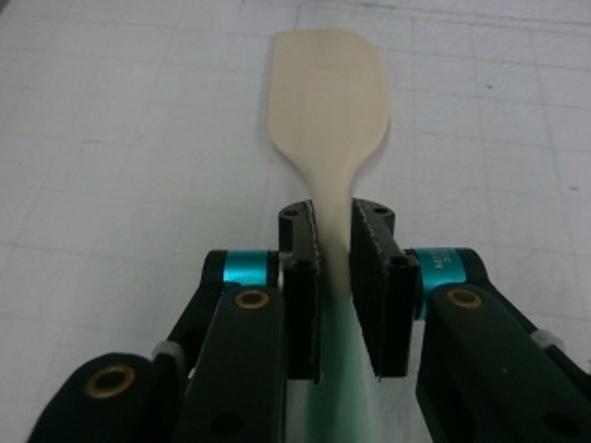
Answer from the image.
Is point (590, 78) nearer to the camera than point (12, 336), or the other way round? point (12, 336)
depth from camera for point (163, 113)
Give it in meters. ~0.14 metres
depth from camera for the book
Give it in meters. book not found
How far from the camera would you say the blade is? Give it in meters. ~0.14 metres
